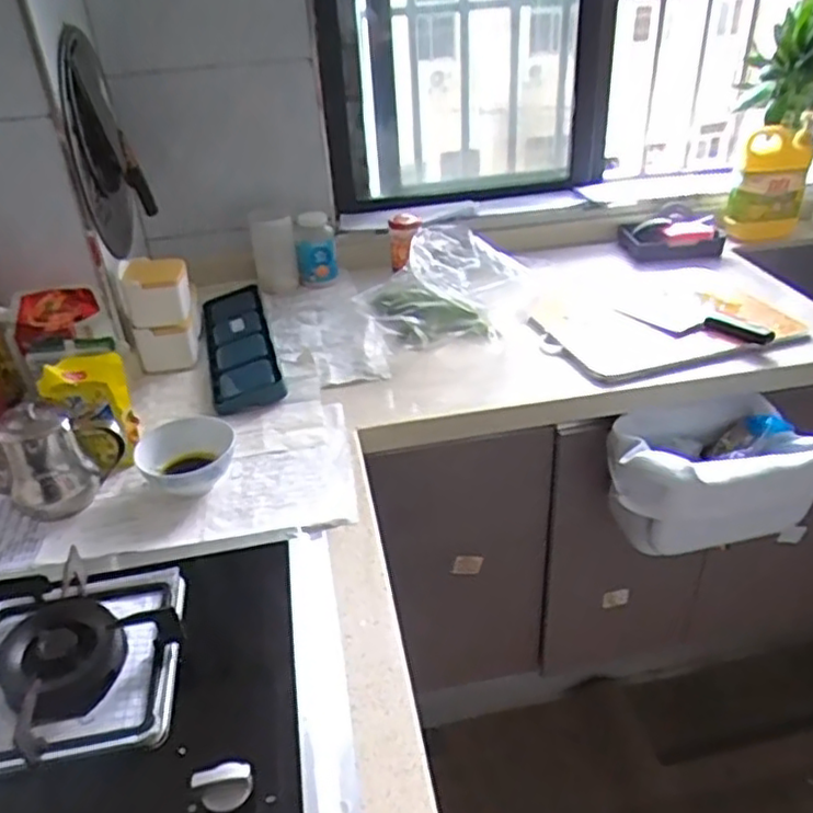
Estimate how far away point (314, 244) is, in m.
1.377
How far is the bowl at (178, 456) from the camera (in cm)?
93.7
